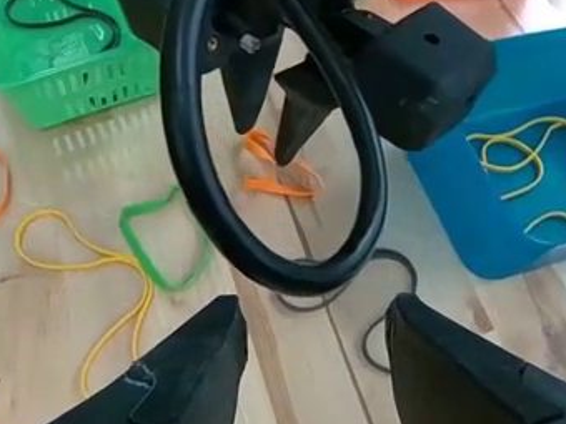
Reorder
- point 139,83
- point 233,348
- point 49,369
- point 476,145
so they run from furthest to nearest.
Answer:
1. point 476,145
2. point 139,83
3. point 49,369
4. point 233,348

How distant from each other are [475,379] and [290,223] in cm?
24.9

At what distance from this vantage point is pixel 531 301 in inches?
12.24

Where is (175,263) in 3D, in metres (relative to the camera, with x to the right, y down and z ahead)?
(-0.060, 0.029, 0.298)

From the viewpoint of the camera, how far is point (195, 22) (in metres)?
0.108

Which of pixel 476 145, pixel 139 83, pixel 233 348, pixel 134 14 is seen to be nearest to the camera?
pixel 233 348

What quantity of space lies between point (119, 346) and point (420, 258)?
0.174 m

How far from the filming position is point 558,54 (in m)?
0.345

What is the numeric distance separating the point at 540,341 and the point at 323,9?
0.213m

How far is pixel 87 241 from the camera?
0.298m

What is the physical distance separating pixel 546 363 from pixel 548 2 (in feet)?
0.976

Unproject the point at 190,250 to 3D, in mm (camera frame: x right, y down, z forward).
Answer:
(-52, 22, 303)

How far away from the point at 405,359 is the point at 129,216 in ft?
0.798

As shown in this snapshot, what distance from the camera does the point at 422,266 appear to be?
1.030ft

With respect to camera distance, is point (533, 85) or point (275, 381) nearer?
point (275, 381)

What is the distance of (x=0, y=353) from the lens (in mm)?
265

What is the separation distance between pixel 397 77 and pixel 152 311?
0.172 metres

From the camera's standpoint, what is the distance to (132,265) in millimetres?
295

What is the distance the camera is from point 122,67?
0.310 m

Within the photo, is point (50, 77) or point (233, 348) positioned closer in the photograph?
point (233, 348)

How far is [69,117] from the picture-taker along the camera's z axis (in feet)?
1.077

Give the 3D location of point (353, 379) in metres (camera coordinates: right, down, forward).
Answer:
(0.036, 0.087, 0.278)

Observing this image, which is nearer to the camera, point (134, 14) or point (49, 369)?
point (134, 14)
